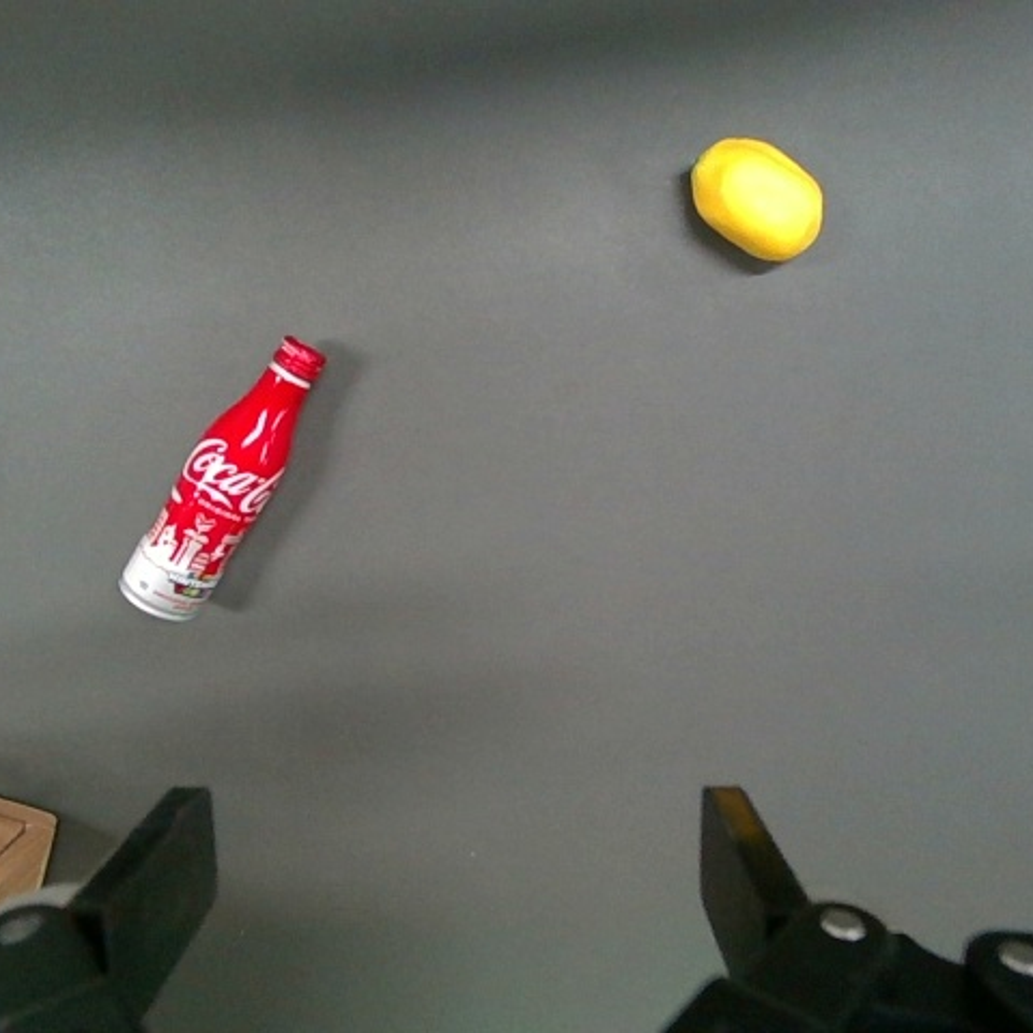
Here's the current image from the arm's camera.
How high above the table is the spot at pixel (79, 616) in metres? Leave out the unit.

0.00

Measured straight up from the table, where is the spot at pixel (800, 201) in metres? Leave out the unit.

0.04

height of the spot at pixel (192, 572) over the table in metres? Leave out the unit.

0.04

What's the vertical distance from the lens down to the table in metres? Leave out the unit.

0.54

